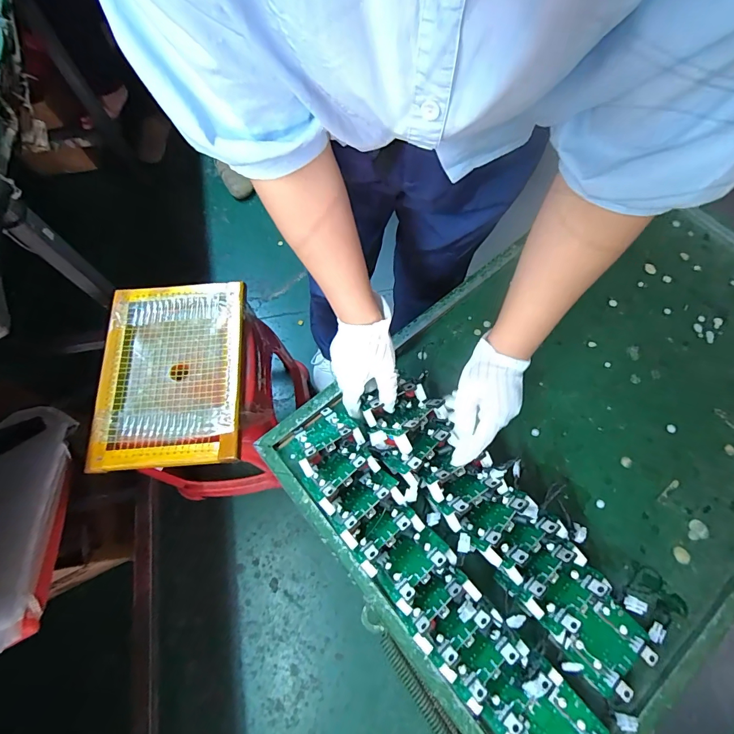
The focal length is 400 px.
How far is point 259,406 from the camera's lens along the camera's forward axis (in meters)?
0.743

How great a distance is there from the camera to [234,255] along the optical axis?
1.343 metres

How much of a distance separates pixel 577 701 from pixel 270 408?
616mm

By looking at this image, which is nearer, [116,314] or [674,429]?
[674,429]

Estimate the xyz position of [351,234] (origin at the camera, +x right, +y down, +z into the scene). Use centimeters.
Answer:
(-1.7, -14.1, 42.2)

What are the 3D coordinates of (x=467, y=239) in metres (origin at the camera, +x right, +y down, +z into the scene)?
(0.166, -0.210, 0.654)

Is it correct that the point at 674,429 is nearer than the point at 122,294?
Yes

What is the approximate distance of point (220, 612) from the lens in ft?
3.374

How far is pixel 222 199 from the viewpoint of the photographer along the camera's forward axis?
1434 mm

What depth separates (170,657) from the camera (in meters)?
0.936

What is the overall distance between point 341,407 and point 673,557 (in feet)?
1.557

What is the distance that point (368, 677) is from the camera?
94.6cm

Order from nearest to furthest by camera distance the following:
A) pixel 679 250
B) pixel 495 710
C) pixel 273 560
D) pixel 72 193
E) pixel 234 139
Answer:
pixel 234 139 → pixel 495 710 → pixel 679 250 → pixel 273 560 → pixel 72 193

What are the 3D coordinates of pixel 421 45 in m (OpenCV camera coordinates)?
(0.031, -0.185, 0.228)

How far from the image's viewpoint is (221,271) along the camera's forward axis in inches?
52.07

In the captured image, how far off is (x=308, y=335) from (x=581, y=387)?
0.857 m

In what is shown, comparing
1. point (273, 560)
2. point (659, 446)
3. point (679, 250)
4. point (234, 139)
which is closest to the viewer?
point (234, 139)

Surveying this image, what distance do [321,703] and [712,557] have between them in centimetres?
87.5

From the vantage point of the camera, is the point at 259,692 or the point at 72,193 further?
the point at 72,193

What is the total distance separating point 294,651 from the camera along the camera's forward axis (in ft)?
3.133

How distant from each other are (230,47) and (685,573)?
28.44 inches

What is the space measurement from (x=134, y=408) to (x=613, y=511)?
0.752 metres

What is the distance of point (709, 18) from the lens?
19.1 cm
